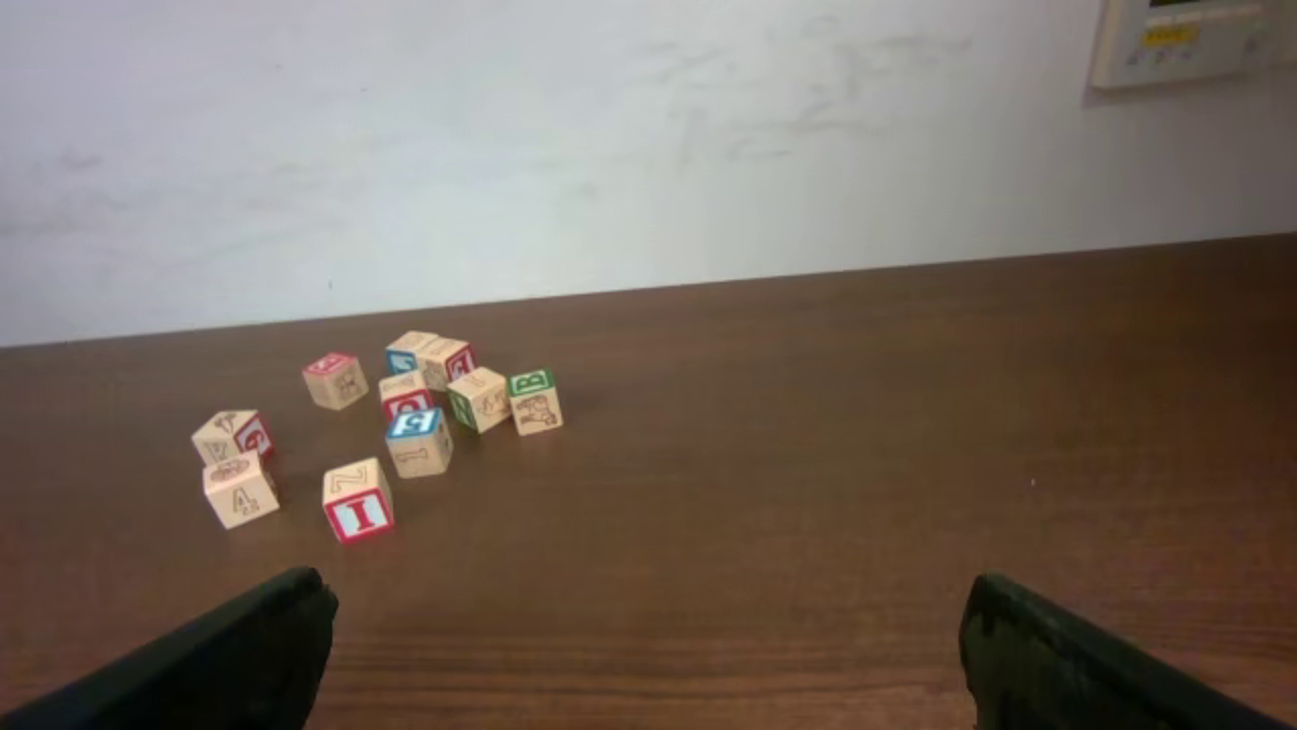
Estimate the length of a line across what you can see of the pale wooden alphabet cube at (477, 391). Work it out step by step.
Physical size ~ 3.9 cm
Edge pixels: (468, 373), (493, 424)
Apparent size = sqrt((493 - 468)**2 + (424 - 373)**2) = 57 px
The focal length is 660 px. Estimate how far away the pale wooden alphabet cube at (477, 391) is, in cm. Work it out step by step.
Distance from the camera = focal length * physical size / apparent size = 660 * 3.9 / 57 = 45.2 cm
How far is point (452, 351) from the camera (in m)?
0.489
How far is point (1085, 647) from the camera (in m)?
0.070
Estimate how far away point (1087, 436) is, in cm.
37.6
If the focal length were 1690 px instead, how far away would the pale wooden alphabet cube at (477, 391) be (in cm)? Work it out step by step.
Distance from the camera = focal length * physical size / apparent size = 1690 * 3.9 / 57 = 115.6 cm
